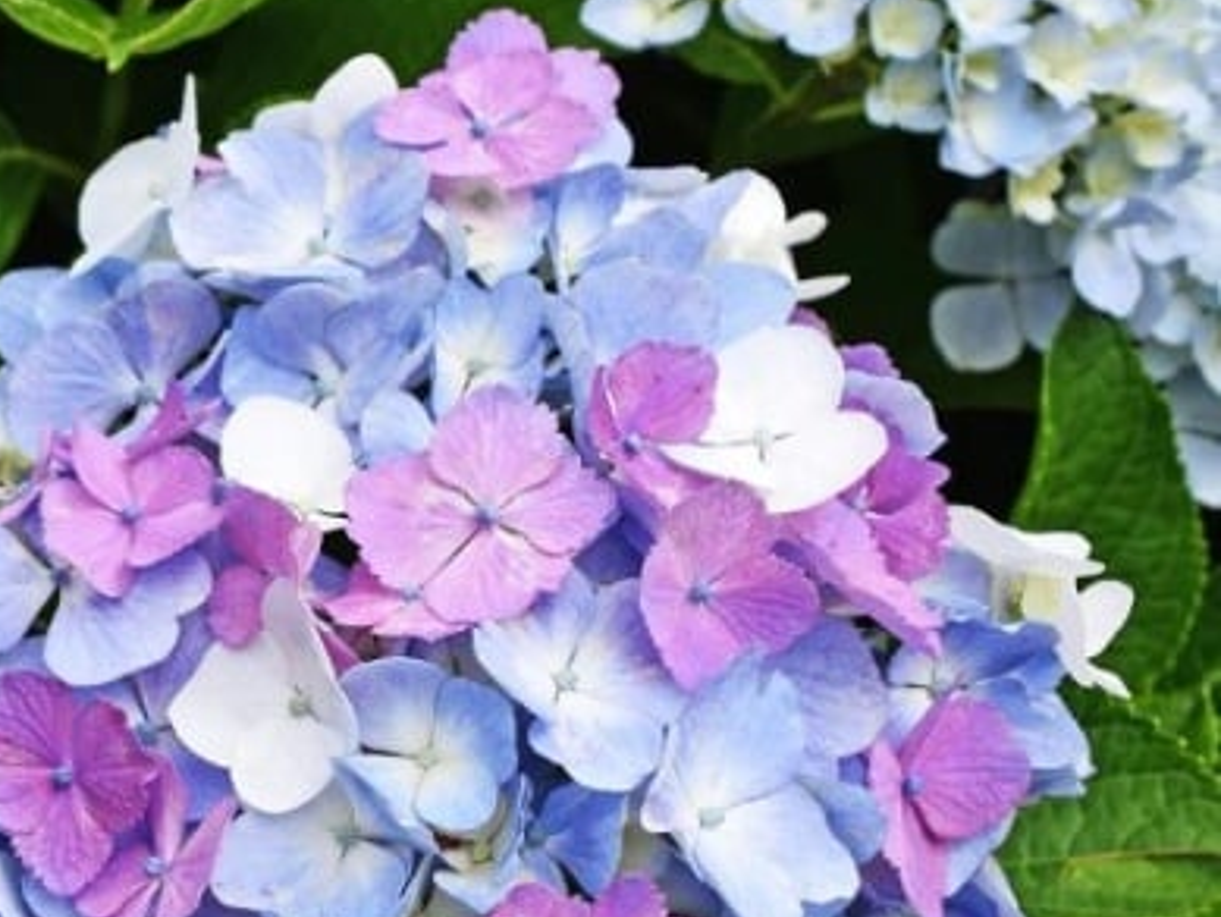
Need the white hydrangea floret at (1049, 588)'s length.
Looks like 3.3 cm.
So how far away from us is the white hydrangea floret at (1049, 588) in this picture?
About 65.4 cm from the camera.
